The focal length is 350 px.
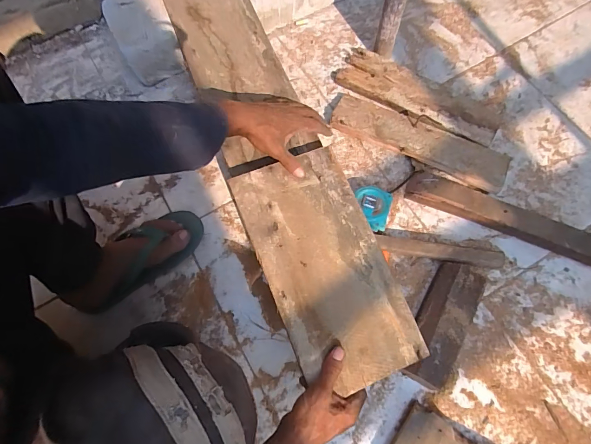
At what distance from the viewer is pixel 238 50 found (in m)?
0.656

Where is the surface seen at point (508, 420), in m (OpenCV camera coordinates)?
(0.336, 0.313, 0.545)

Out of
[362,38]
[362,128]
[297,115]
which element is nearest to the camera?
[297,115]

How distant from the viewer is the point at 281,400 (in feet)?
1.844

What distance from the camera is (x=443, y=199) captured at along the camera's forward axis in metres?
0.638

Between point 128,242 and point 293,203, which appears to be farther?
point 128,242

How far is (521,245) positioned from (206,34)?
71.9 centimetres

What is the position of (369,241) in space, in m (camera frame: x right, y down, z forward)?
(0.109, 0.028, 0.511)

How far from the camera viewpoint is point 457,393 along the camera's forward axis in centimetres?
56.0

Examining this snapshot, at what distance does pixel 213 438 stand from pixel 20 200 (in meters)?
0.280

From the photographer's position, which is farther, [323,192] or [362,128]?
[362,128]

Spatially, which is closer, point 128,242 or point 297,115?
point 297,115

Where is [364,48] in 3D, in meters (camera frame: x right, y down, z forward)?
(0.157, -0.396, 0.791)

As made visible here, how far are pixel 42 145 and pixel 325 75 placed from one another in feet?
1.979

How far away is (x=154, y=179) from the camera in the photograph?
0.701 m

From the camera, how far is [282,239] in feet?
1.636

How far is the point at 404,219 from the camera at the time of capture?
26.16 inches

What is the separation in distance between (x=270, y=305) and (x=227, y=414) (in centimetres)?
38.1

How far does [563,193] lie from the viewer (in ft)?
2.197

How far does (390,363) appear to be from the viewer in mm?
456

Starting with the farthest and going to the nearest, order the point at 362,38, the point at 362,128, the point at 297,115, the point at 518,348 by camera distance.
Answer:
1. the point at 362,38
2. the point at 362,128
3. the point at 518,348
4. the point at 297,115

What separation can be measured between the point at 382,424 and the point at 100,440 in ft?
1.524

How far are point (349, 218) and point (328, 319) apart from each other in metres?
0.151
